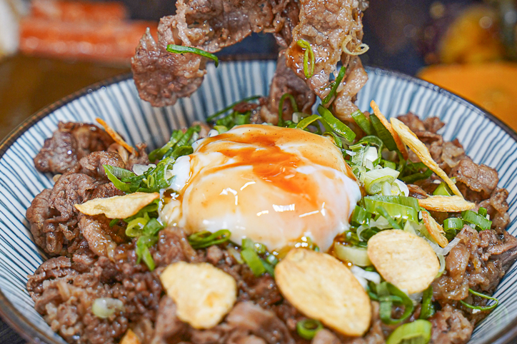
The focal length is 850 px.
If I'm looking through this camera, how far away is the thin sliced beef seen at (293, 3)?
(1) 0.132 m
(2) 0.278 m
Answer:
(2) 0.278 m
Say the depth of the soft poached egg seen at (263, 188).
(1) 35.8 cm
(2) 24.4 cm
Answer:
(2) 24.4 cm
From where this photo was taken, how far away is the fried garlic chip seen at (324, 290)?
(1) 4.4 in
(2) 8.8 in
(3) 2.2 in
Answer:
(2) 8.8 in
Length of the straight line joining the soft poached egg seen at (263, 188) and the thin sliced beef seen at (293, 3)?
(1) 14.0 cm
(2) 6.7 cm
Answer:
(2) 6.7 cm
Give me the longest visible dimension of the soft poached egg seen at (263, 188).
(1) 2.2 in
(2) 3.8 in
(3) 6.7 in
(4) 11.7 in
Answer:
(1) 2.2 in
